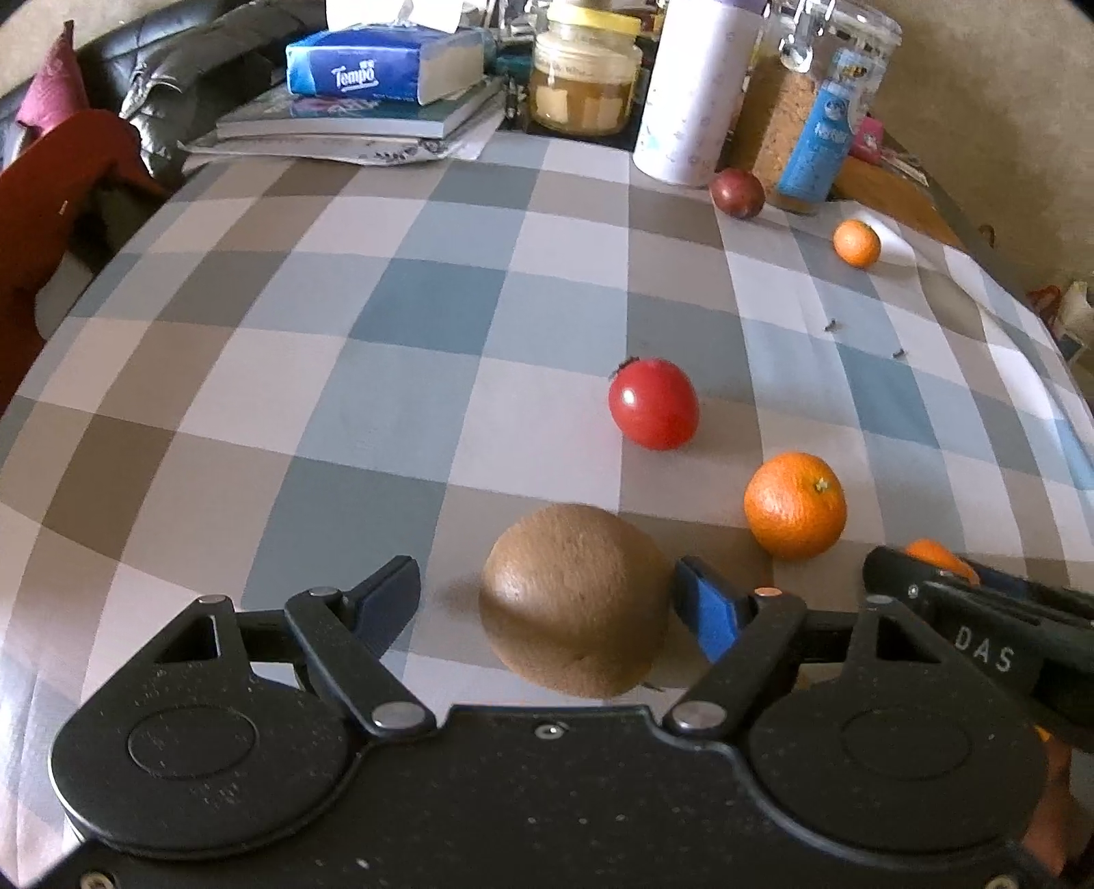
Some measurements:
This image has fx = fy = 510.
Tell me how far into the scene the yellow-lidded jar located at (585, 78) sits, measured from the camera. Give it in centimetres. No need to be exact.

About 33 cm

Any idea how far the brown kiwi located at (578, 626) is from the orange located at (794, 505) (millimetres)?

About 96 mm

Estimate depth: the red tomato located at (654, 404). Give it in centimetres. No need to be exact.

About 19 cm

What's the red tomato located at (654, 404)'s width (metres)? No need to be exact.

About 0.04 m

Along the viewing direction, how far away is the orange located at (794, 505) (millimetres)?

About 169 mm

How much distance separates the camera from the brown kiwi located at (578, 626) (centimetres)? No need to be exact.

About 12 cm

